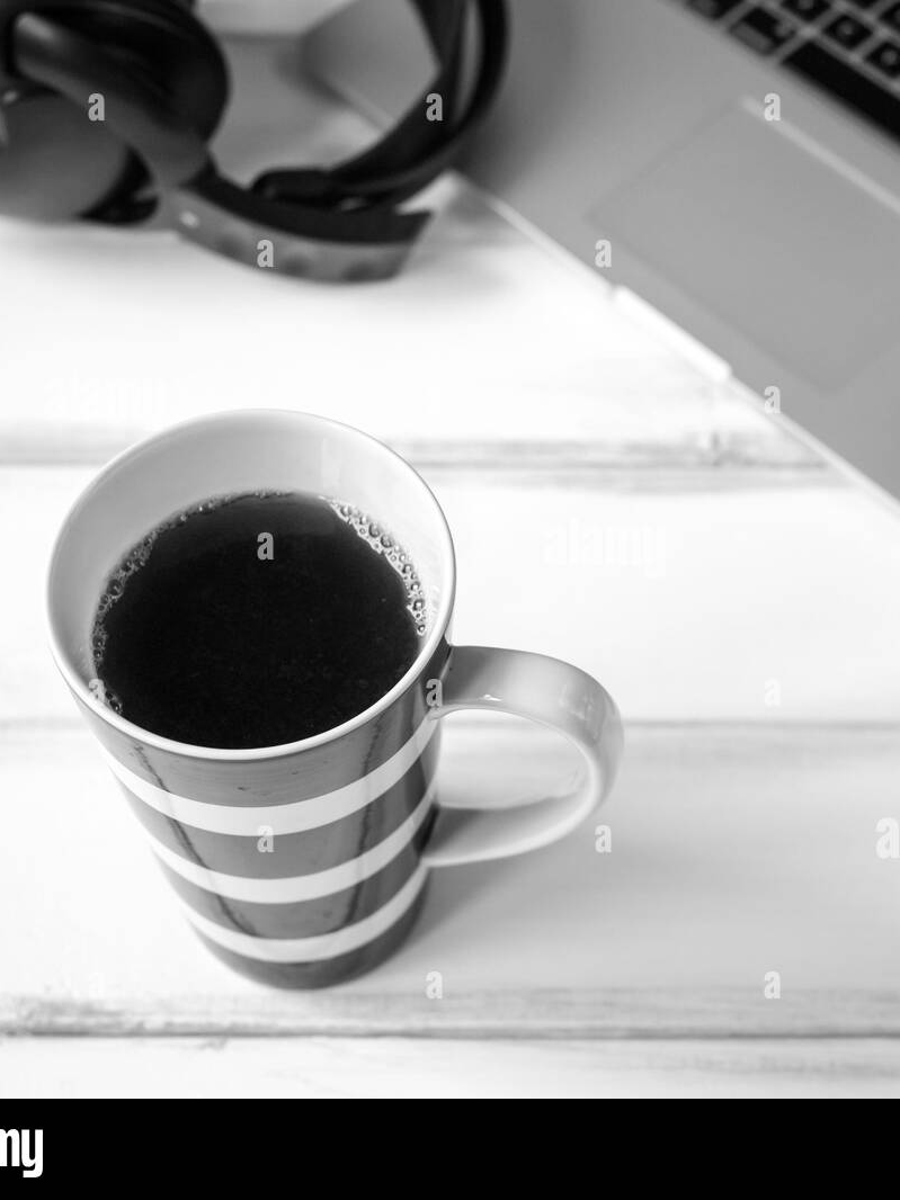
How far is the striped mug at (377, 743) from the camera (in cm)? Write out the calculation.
Opposite edges: (83, 493), (385, 954)
True size ≈ 15.7 cm
Size in pixels = √((385 − 83)² + (954 − 493)²) = 551 px
Focal length ≈ 1520 px
Depth = focal length × true size / size in pixels = 1520 × 15.7 / 551 = 43.3 cm
